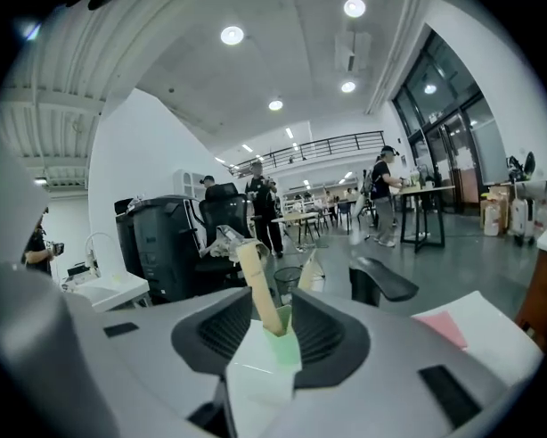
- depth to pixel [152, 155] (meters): 1.78
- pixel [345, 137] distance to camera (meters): 4.71
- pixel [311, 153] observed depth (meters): 5.44
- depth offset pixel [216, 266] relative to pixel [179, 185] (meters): -1.34
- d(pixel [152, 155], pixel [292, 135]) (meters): 5.56
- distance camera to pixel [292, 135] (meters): 5.58
